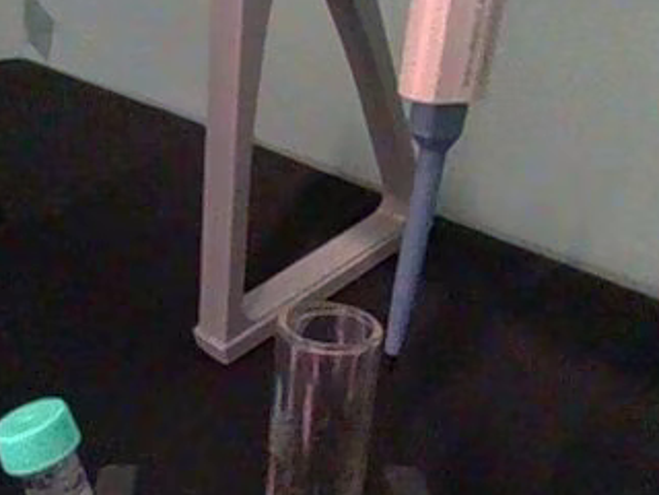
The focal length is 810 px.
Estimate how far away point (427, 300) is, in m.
0.427
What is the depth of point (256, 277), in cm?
46.8
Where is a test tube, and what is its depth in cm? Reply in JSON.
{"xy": [316, 489], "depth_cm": 14.8}
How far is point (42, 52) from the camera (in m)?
0.836
